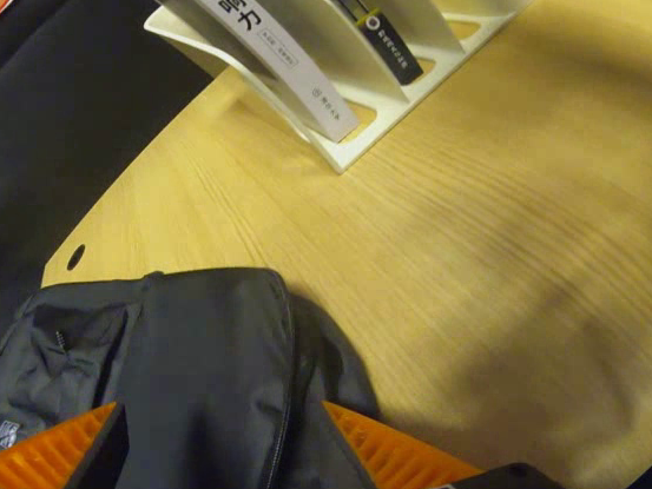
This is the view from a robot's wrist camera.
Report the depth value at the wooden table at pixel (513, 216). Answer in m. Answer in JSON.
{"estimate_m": 0.212}
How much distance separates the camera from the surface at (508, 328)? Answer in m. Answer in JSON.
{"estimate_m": 0.178}
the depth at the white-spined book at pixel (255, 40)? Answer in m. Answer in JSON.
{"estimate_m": 0.237}
